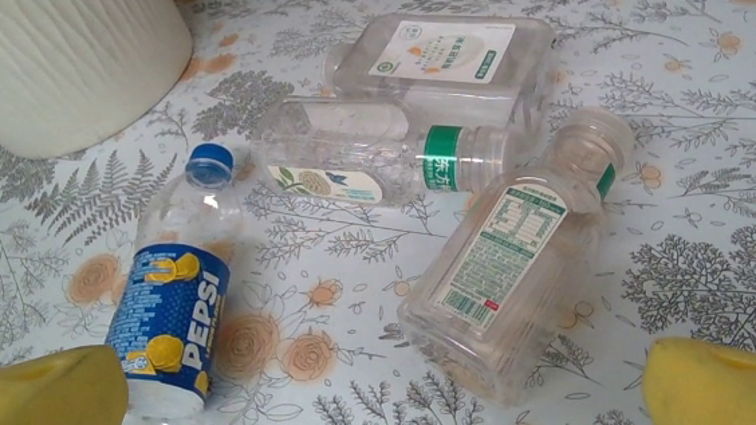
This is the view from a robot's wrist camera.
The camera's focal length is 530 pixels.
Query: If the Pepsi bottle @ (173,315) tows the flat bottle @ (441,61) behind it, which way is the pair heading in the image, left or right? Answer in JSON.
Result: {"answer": "left"}
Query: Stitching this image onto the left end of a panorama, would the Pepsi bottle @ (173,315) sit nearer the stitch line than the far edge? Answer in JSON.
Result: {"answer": "no"}
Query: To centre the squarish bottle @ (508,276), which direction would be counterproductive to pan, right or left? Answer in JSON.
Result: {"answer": "left"}
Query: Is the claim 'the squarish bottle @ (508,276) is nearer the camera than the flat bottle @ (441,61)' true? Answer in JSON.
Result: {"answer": "yes"}
